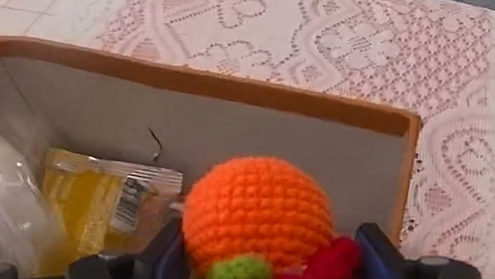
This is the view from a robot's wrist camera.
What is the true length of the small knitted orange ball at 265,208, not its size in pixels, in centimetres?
About 3.3cm, I think.
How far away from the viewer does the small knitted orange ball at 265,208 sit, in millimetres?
Estimated at 115mm.
